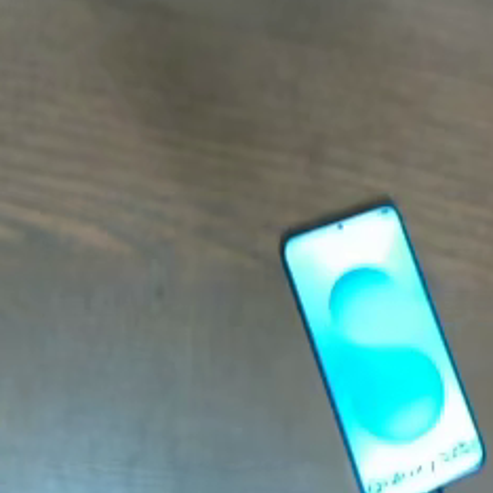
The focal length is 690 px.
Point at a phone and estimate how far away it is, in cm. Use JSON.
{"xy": [355, 272], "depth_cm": 39.6}
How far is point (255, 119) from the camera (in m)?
0.416
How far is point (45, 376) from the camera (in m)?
0.360
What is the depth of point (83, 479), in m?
0.353
